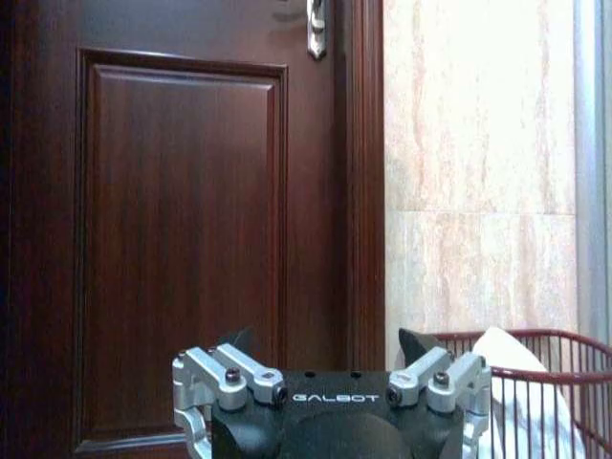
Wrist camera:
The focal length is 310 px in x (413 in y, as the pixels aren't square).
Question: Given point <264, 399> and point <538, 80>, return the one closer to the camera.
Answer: Point <264, 399>.

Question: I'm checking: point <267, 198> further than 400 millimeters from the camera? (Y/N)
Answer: Y.

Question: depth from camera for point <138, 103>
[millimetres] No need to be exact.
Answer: 646 millimeters.

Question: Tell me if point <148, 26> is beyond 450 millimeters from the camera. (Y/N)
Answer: Y.

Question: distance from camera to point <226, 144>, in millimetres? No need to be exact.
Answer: 678 millimeters.

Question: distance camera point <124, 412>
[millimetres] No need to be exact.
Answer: 628 millimeters.

